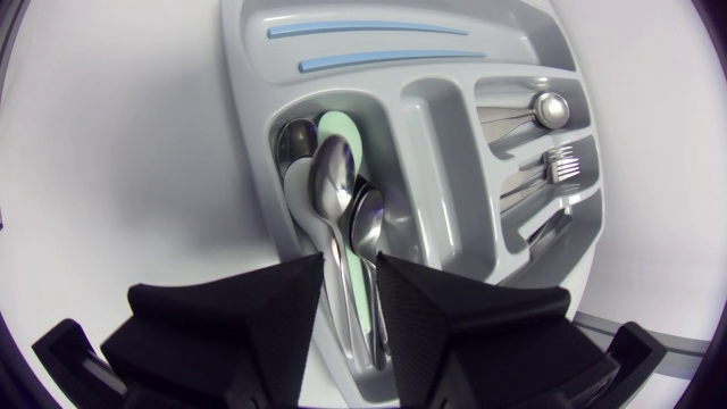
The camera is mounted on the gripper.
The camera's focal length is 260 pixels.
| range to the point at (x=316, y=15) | 14 cm |
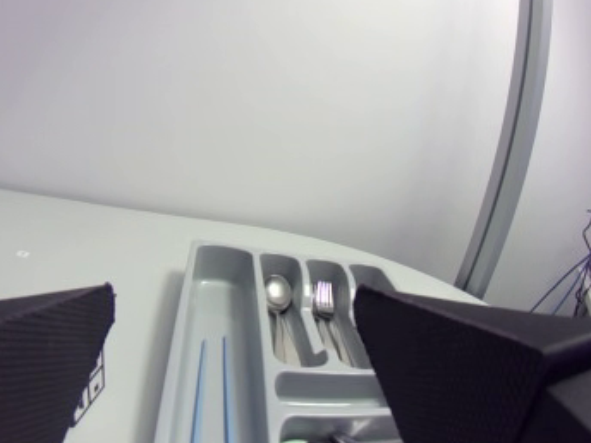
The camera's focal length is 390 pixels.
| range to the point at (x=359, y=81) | 77 cm |
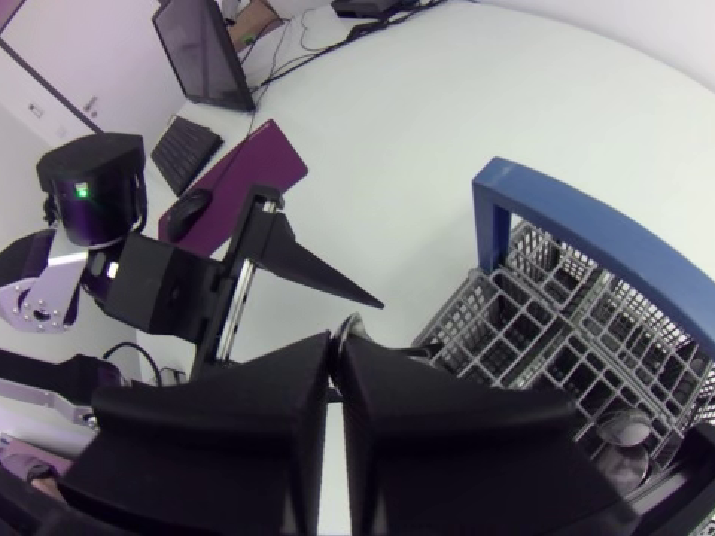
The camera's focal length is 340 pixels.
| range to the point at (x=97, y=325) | 148 cm |
